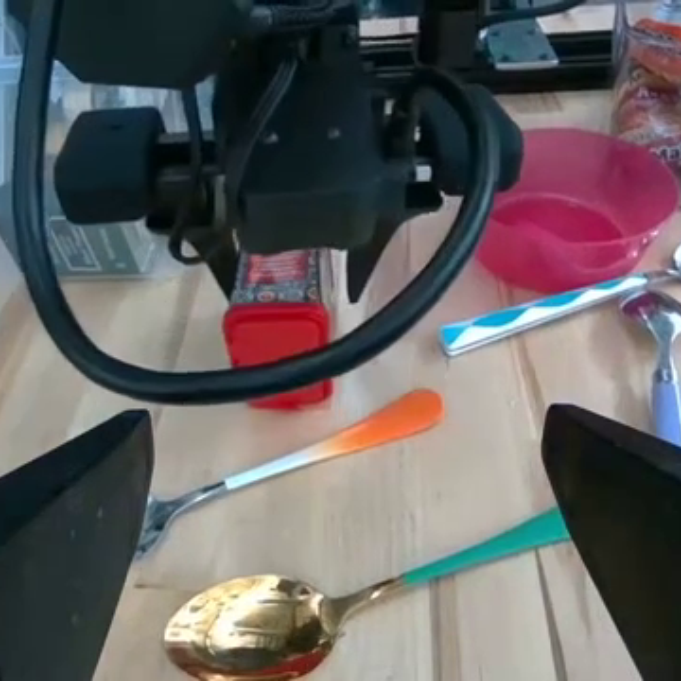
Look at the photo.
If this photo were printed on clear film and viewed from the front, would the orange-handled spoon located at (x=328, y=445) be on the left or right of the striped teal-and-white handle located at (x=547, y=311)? left
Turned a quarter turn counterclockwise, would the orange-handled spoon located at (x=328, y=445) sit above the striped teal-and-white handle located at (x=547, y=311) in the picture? no
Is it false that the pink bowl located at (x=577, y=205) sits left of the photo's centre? yes
